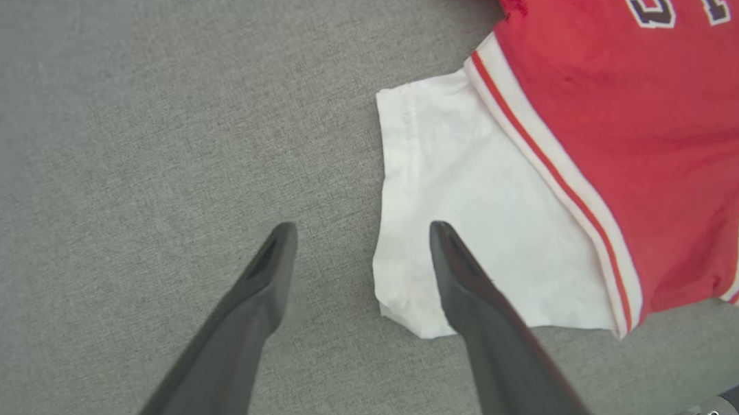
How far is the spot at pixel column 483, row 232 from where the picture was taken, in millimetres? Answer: 174 mm
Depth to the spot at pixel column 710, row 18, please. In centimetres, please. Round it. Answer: 17 cm
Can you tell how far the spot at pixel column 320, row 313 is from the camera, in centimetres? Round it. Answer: 18 cm
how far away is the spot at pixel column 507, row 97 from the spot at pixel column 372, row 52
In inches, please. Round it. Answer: 3 in
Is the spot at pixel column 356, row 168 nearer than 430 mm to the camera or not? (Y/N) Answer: Y
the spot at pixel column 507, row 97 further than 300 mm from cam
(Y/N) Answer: N
